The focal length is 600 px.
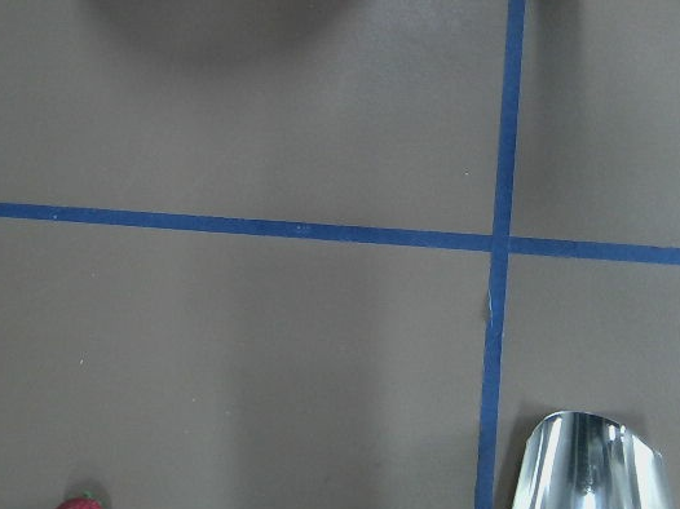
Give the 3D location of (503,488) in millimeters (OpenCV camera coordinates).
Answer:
(95, 136, 355)

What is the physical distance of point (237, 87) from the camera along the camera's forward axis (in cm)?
38.0

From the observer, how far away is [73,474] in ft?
1.257

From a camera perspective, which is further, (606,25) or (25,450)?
(25,450)

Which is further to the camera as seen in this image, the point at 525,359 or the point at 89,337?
the point at 89,337

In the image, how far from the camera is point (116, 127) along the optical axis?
388 millimetres

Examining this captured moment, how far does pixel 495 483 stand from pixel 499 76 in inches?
9.52

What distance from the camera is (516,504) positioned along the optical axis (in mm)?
343

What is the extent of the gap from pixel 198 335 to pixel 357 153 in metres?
0.153

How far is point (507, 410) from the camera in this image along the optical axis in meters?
0.357

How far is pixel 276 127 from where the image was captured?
37.7 cm

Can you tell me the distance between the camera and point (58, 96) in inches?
15.48

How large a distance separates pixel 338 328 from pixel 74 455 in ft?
0.624

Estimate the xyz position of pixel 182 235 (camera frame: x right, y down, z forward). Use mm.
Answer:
(-101, -12, 381)

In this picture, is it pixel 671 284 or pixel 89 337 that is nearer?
pixel 671 284

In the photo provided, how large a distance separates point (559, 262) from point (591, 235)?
0.080ft

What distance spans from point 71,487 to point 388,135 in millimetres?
302

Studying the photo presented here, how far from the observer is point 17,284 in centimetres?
39.2

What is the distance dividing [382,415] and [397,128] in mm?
175

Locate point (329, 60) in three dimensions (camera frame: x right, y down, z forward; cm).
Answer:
(-0.7, -12.3, 37.5)

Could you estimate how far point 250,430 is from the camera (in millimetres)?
372
